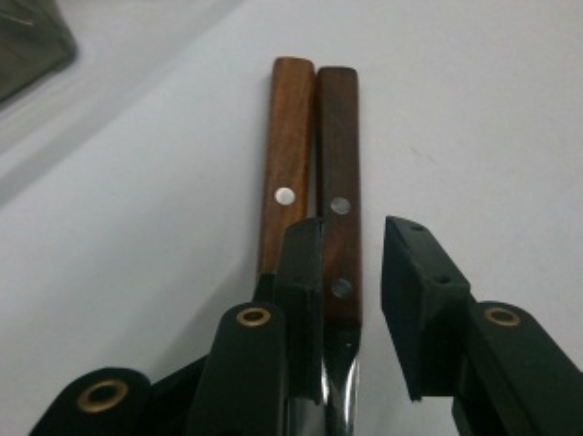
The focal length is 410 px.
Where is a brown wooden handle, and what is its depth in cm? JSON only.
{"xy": [284, 211], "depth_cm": 11.3}
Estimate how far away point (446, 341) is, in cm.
7.3
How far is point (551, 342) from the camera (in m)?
0.062
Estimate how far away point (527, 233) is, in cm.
14.3
